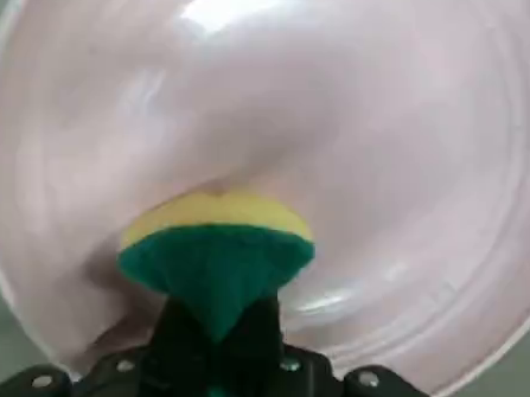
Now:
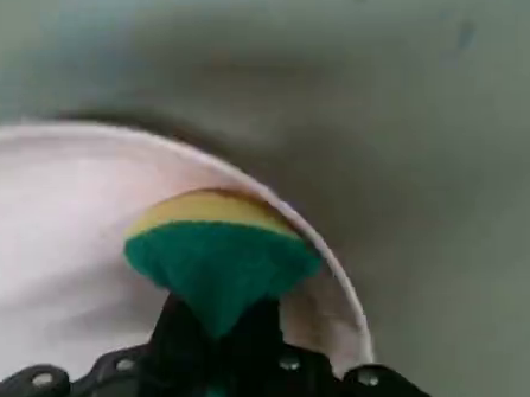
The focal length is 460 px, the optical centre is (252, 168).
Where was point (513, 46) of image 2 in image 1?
out of view
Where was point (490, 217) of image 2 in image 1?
out of view
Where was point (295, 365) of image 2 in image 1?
on the gripper
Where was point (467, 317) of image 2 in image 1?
out of view
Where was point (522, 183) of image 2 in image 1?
out of view
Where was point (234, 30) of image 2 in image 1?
out of view
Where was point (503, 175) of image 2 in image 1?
out of view
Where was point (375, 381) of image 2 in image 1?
on the gripper
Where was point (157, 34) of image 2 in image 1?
out of view
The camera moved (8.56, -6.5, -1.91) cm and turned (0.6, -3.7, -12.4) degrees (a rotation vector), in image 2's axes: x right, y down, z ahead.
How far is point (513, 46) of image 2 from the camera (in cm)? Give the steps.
Same point in image 1: out of view, so can't triangulate
Depth by eye ≈ 15.1 cm
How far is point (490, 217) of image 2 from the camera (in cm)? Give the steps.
Same point in image 1: out of view, so can't triangulate
Depth by eye ≈ 16.8 cm
